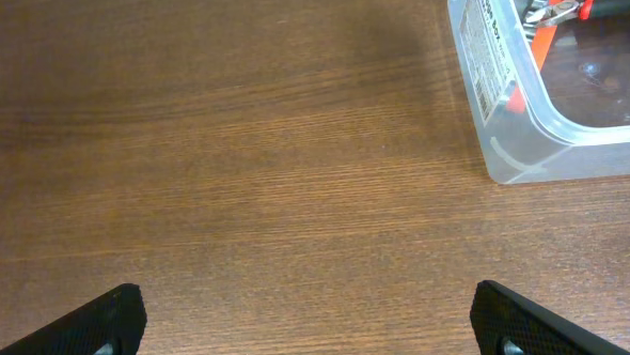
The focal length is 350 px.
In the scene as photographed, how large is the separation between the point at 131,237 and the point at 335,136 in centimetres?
16.9

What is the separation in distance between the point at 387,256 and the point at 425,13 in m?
0.199

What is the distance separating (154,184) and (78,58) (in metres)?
0.164

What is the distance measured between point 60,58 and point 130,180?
0.162 m

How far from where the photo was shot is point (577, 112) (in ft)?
0.787

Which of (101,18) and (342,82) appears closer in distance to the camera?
(342,82)

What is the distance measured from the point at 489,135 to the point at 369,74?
0.333ft

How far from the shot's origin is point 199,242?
0.810ft

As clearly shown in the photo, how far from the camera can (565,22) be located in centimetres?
26.4

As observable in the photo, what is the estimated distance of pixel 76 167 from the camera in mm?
282

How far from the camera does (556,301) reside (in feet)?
0.672

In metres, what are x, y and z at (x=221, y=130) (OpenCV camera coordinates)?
(-0.074, -0.037, 0.274)

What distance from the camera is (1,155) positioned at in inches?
11.70

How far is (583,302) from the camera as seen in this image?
0.667 feet

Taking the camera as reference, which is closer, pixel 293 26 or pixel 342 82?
pixel 342 82

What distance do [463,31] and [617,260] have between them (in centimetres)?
17.2

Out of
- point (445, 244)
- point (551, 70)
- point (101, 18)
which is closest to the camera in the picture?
point (445, 244)

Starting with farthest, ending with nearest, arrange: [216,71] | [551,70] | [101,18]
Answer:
[101,18], [216,71], [551,70]

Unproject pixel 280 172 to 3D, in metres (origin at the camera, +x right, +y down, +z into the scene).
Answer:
(-0.026, -0.004, 0.256)

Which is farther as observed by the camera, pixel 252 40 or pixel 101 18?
pixel 101 18

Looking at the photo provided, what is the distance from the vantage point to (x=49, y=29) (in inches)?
13.45

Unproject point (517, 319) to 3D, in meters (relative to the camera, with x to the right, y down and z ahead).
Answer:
(0.045, 0.031, 0.076)

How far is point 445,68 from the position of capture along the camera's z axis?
26.4 cm
